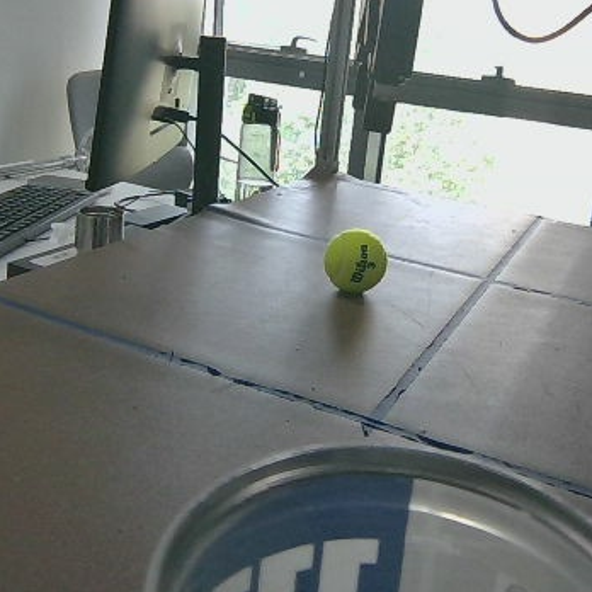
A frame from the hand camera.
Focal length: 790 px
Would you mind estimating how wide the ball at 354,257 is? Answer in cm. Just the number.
6.4

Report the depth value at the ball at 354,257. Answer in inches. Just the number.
32.3

